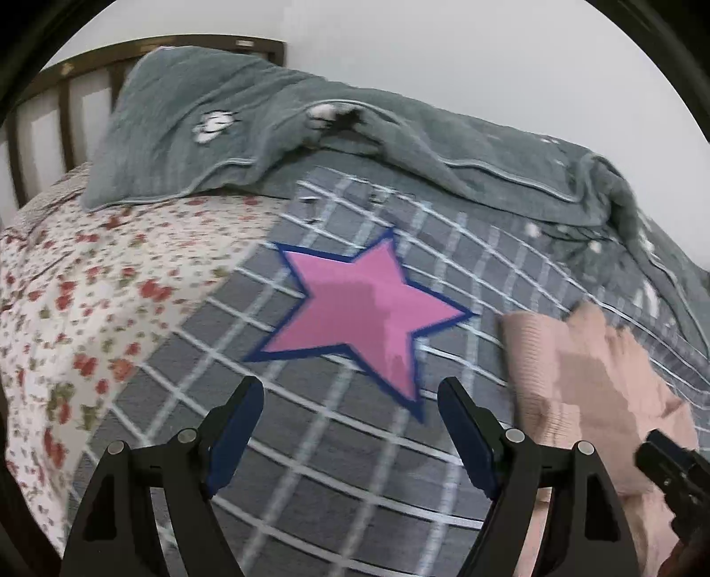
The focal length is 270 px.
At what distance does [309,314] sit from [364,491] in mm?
128

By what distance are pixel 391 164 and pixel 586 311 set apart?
0.30 meters

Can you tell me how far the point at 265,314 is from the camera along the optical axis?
0.642 feet

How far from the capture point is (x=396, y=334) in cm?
19.8

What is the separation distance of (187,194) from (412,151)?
31.9 centimetres

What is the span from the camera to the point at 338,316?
20.3 cm

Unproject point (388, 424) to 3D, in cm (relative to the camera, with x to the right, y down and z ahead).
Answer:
(2.2, 6.8, 14.9)

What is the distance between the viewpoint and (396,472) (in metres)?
0.13

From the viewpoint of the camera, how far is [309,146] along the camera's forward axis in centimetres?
29.9

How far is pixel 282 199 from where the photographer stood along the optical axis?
0.35 metres

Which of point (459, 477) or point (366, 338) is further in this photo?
point (366, 338)

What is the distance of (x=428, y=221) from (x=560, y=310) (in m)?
0.20

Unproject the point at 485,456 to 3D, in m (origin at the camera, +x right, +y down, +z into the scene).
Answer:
(0.039, 0.043, 0.064)

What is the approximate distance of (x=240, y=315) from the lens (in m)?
0.19

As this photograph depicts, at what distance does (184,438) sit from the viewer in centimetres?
6.4

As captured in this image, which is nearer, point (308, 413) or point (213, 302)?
point (308, 413)

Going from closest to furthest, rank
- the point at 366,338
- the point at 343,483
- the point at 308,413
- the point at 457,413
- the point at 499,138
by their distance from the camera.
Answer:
the point at 457,413 < the point at 343,483 < the point at 308,413 < the point at 366,338 < the point at 499,138

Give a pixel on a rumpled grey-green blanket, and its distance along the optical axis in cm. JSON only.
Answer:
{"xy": [399, 147], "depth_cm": 27.3}
